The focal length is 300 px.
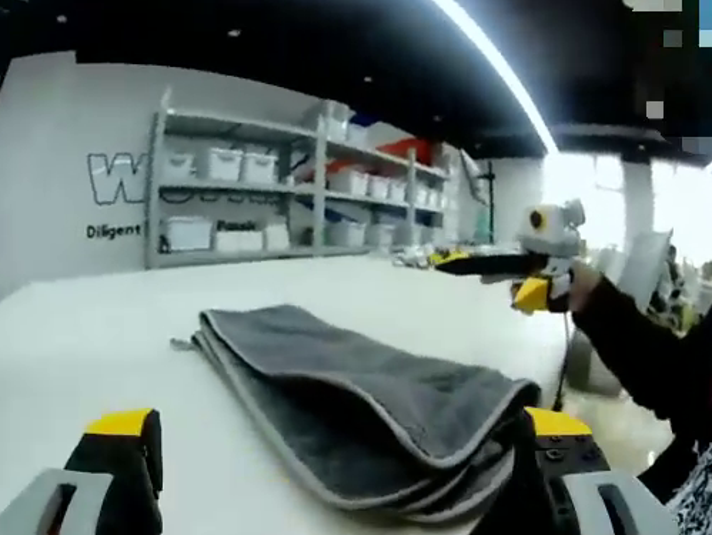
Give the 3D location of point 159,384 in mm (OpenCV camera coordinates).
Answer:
(-194, 115, 238)

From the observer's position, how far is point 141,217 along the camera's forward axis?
2.151 meters

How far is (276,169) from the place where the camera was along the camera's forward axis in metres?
3.019

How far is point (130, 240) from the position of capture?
2.091 metres

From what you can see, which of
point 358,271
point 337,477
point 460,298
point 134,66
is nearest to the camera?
point 337,477

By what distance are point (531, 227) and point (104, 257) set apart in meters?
2.834

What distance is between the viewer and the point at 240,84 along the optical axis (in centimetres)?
265.3

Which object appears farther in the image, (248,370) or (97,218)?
(97,218)

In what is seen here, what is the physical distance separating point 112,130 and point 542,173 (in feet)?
20.928

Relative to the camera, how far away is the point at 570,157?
4.311m

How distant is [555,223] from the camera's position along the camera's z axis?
0.986ft

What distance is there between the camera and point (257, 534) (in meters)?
0.105

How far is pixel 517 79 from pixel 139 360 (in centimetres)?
354.5

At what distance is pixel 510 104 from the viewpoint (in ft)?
11.591

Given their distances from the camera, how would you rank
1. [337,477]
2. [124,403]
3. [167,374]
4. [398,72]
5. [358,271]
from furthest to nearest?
1. [398,72]
2. [358,271]
3. [167,374]
4. [124,403]
5. [337,477]

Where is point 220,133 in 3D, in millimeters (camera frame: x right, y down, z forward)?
(-1200, -1231, 2357)

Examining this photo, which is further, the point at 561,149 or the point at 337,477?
the point at 561,149

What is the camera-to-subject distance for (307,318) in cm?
41.2

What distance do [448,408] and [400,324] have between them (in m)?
0.300

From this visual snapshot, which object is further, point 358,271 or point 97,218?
point 97,218

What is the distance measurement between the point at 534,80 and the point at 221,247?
13.404ft

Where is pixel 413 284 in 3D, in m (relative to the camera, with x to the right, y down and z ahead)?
(0.164, 0.048, 0.859)

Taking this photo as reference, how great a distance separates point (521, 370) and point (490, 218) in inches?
82.49
